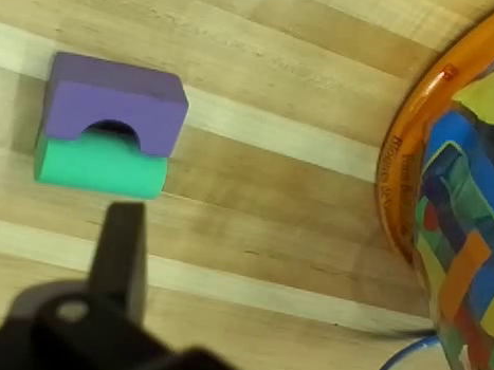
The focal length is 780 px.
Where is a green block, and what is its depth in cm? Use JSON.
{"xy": [101, 168], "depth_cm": 45.0}
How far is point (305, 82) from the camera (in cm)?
49.0
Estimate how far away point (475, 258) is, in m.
0.45
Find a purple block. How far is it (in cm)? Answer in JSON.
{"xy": [116, 97], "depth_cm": 42.8}
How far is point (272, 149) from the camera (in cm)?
51.2
